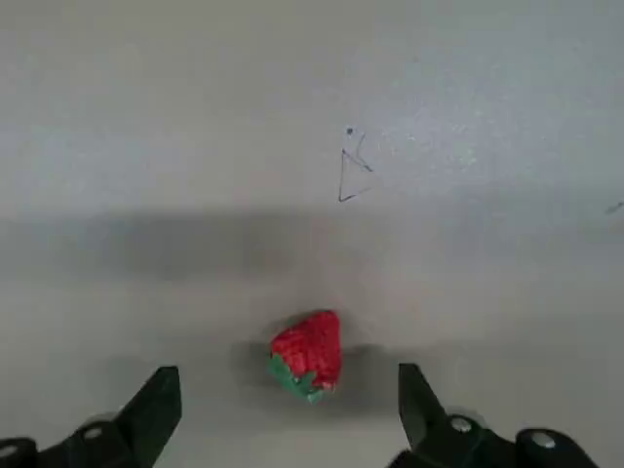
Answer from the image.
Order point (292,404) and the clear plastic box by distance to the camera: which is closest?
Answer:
not in frame
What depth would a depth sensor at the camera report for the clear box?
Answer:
clear box not visible
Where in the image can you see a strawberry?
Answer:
(307,356)
